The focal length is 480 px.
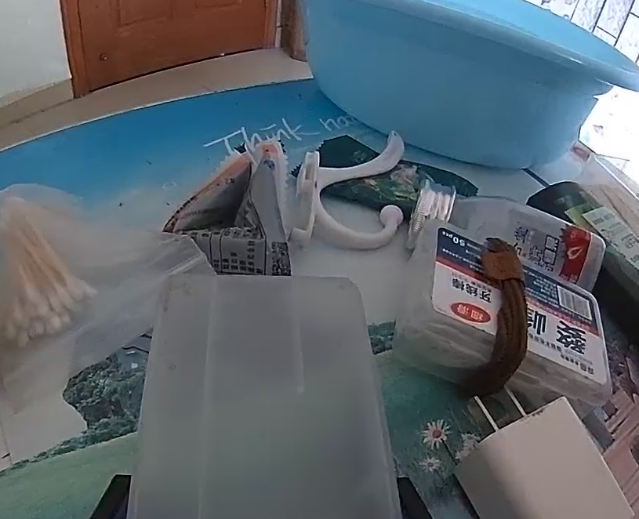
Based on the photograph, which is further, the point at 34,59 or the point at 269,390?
the point at 34,59

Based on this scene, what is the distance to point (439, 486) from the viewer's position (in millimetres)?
129

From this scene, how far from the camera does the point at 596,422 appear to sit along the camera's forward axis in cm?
15.5

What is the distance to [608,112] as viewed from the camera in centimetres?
117.3

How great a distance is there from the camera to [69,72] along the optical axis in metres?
1.390

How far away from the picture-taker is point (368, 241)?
0.201 meters

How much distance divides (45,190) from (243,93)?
6.77 inches

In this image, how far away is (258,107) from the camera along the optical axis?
0.300 metres

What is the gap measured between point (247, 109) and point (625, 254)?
0.231m

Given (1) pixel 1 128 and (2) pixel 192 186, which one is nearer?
(2) pixel 192 186

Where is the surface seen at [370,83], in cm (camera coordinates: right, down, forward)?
(3.0, -9.9, 25.6)

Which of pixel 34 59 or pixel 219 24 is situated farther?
pixel 219 24

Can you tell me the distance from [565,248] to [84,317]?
7.25 inches

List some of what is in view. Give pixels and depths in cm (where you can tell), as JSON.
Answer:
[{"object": "white charger", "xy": [546, 503], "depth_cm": 10.3}, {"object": "frosted plastic box", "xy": [264, 433], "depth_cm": 10.0}, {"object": "white hook", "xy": [308, 198], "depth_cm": 19.6}, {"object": "brown band", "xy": [507, 323]}]

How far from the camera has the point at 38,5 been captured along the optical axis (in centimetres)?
117.2

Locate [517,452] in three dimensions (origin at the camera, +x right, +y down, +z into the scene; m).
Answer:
(0.054, 0.048, 0.113)

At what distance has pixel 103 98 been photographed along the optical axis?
146.0 cm

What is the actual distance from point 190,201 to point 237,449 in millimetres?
106
